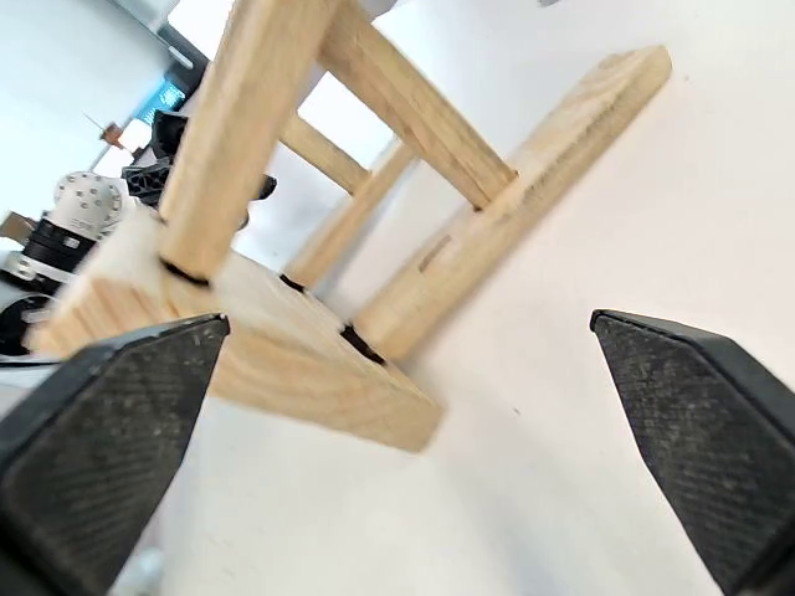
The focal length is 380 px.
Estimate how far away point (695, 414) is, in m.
0.06
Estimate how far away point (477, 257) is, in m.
0.20
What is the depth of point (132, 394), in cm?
6.5
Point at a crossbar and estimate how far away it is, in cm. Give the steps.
Location: (417, 112)
Edge pixels: (392, 127), (435, 87)
Size in pixels = √((435 - 392)² + (127 - 87)²) = 59 px
Physical size ≈ 2.7 cm
Distance from the camera = focal length × physical size / size in pixels = 380 × 2.7 / 59 = 17.4 cm
